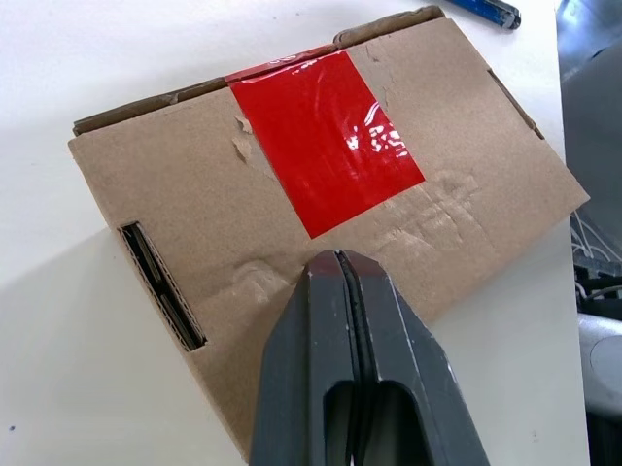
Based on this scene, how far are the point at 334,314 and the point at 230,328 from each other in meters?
0.032

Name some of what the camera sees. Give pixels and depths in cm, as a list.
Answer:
- red tape [326, 135]: 11.1 cm

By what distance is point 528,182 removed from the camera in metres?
0.126

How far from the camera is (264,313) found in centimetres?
9.1

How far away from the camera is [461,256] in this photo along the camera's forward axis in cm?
11.0

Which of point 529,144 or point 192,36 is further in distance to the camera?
point 192,36

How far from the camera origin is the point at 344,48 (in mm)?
122

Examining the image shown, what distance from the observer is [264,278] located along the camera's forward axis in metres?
0.094

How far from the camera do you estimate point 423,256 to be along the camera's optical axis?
0.354 feet

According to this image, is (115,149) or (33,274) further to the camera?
(33,274)

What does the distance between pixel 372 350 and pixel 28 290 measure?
0.126 metres

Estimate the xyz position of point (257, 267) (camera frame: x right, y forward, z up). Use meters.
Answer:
(-0.013, 0.094, -0.008)

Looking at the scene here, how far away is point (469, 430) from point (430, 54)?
0.120 m

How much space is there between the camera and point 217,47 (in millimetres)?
182

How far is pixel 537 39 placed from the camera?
243mm

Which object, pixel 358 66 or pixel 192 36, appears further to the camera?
pixel 192 36

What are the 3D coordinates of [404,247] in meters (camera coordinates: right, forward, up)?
(0.026, 0.107, -0.004)
